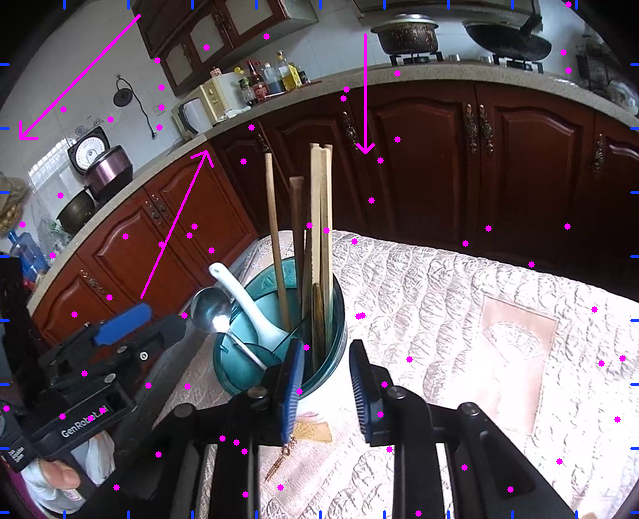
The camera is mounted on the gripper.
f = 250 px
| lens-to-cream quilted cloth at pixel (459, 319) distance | 24.9 centimeters |
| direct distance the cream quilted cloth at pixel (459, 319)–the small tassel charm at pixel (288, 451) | 24.3 centimeters |
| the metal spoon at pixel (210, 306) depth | 19.1 centimeters |
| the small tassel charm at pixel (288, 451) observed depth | 21.9 centimeters |
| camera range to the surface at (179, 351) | 112.3 centimeters |
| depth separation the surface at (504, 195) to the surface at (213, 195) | 55.7 centimeters |
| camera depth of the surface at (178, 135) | 129.7 centimeters |
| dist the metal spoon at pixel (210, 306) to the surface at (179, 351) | 121.2 centimeters |
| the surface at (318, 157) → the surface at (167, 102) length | 190.6 centimeters |
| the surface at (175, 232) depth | 102.2 centimeters |
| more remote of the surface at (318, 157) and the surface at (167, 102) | the surface at (167, 102) |
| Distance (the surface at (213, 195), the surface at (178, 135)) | 75.2 centimeters |
